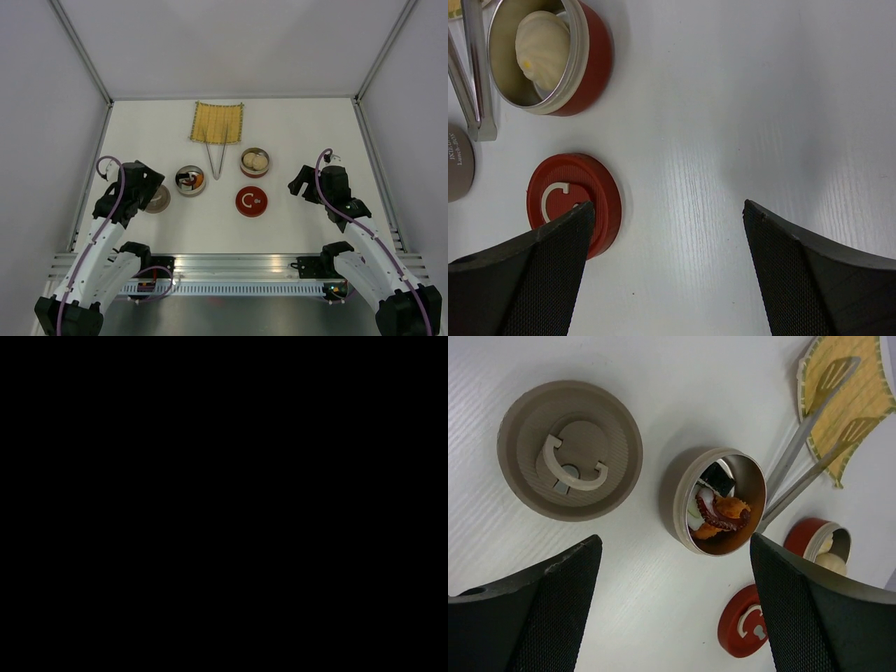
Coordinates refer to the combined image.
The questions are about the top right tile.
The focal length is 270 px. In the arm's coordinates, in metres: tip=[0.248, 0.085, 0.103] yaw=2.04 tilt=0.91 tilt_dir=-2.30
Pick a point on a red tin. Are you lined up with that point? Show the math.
Red tin: pixel (595, 63)
Spot straight below the gripper: (715, 189)
Error right in the picture ≈ -0.099 m
Error up in the picture ≈ 0.111 m
Picture right, in the arm's axes = (cos(yaw), sin(yaw)) = (cos(2.04), sin(2.04)) = (-0.452, 0.892)
Picture up, in the arm's axes = (-sin(yaw), cos(yaw)) = (-0.892, -0.452)
Move = error right × picture right + error up × picture up = -0.099 × (-0.452, 0.892) + 0.111 × (-0.892, -0.452) = (-0.054, -0.138) m
Target = tip + move = (0.248, 0.085) + (-0.054, -0.138) = (0.194, -0.053) m
Length of the move = √((-0.054)² + (-0.138)²) = 0.148 m
Lined up (within 0.02 m)? 0.148 ≥ 0.02, so no
